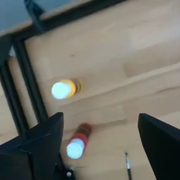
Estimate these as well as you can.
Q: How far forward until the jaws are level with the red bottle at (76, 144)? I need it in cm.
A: In the pointing direction, the distance still to close between the jaws and the red bottle at (76, 144) is 12.5 cm.
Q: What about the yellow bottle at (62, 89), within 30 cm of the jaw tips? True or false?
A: true
